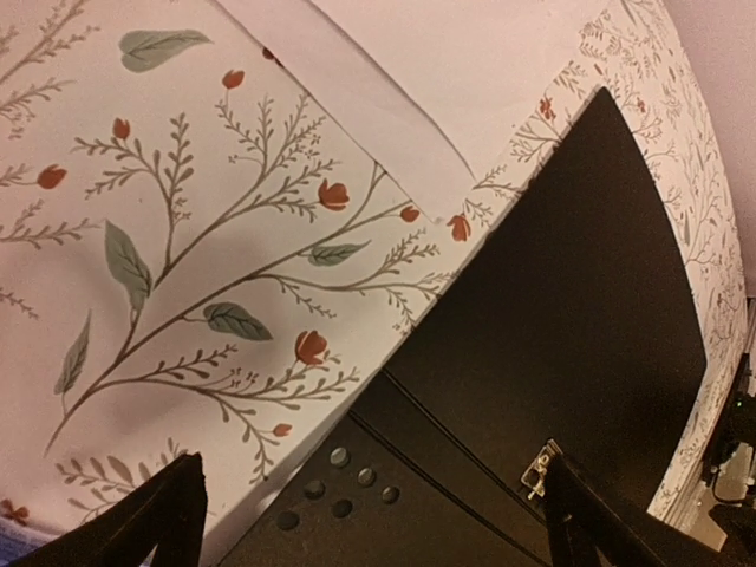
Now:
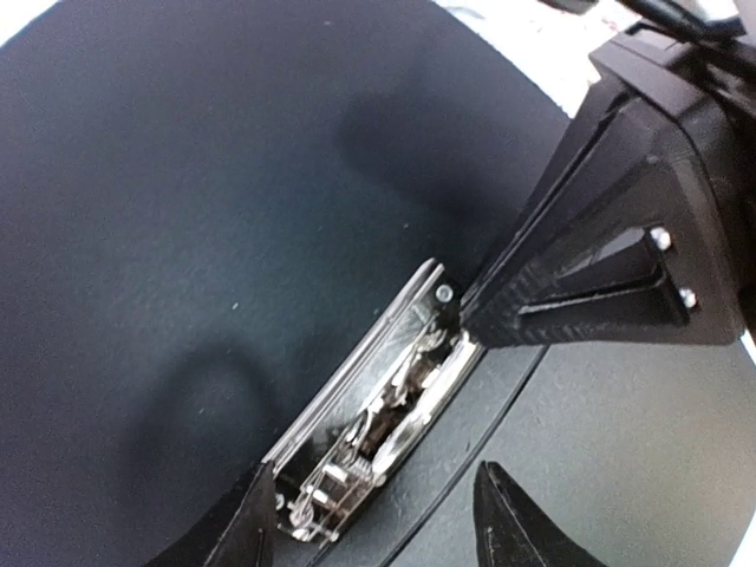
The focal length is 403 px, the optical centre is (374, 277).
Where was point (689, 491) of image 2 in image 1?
out of view
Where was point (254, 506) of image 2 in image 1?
on the gripper
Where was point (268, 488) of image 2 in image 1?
on the gripper
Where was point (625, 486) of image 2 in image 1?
out of view
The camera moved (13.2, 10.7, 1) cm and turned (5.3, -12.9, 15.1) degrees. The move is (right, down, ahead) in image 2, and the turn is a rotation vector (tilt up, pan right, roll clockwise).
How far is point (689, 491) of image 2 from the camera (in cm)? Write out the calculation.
In image 1: out of view, so can't triangulate
Estimated depth ~ 14.5 cm
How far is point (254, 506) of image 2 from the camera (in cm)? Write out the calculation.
In image 1: it moves with the camera, so can't triangulate
Estimated depth ~ 7.5 cm
